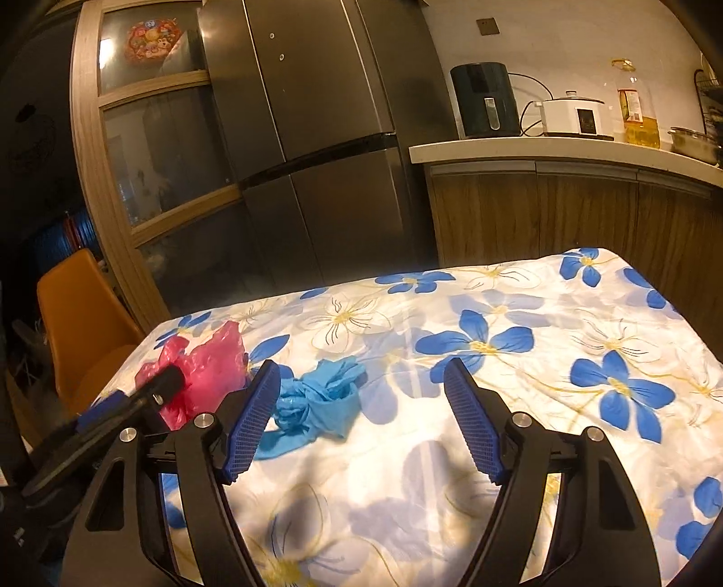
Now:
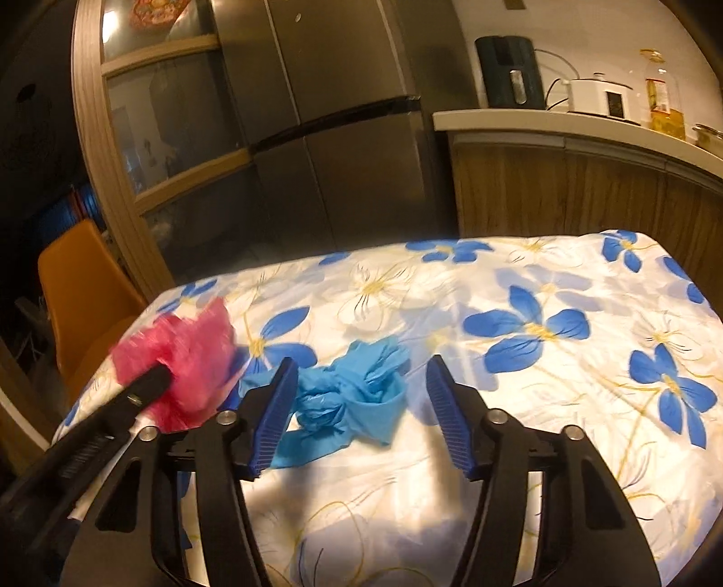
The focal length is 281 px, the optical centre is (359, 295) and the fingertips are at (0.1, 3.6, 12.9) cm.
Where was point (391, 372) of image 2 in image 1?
[348, 382]
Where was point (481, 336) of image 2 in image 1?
[430, 353]
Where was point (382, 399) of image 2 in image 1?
[338, 402]
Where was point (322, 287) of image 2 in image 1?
[301, 318]
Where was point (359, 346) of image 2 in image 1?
[324, 363]
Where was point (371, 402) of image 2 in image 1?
[327, 402]
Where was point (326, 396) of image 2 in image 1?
[294, 398]
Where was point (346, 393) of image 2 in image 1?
[309, 396]
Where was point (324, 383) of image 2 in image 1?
[293, 389]
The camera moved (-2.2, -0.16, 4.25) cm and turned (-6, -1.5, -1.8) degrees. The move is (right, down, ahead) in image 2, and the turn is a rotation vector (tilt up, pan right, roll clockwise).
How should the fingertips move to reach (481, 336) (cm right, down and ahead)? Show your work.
Match in image 1: (430, 353)
Lens distortion: too large to triangulate
Depth by eye: about 17.4 cm
Right of the camera: about 8.2 cm
Down from the camera: about 2.7 cm
Offset = (right, down, depth) - fingertips = (8.2, 2.7, 17.4) - (0.1, 3.6, 12.9) = (8.1, -0.9, 4.5) cm
Between the fingers? no
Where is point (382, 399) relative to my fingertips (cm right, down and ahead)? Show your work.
Match in image 1: (338, 402)
Lens distortion: too large to triangulate
Depth by eye: about 13.4 cm
Right of the camera: about 1.1 cm
Down from the camera: about 5.2 cm
Offset = (right, down, depth) - fingertips = (1.1, 5.2, 13.4) - (0.1, 3.6, 12.9) = (1.0, 1.6, 0.5) cm
Between the fingers? maybe
